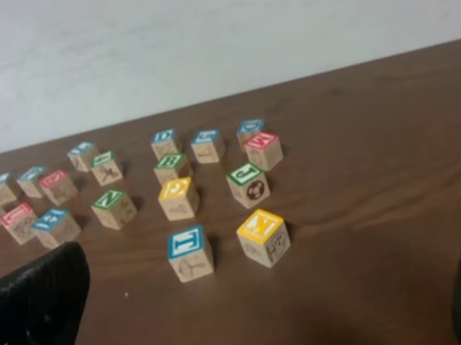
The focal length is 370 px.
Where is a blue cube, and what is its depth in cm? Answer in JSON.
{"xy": [188, 251], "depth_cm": 29.8}
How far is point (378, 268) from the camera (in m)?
0.278
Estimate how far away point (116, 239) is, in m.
0.381
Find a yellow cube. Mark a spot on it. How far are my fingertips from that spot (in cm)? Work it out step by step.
Where the fingertips would meet: at (265, 274), depth: about 9.5 cm
Yellow cube: at (263, 234), depth: about 29.4 cm
Ahead = object depth - fingertip depth = 29.4 - 9.5 = 19.9 cm
Right of the fingertips: about -0.2 cm
Down from the fingertips: about 4.1 cm
Total distance = sqrt(ahead^2 + right^2 + down^2) = sqrt(19.9^2 + (-0.2)^2 + 4.1^2) = 20.3 cm
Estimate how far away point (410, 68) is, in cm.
55.4
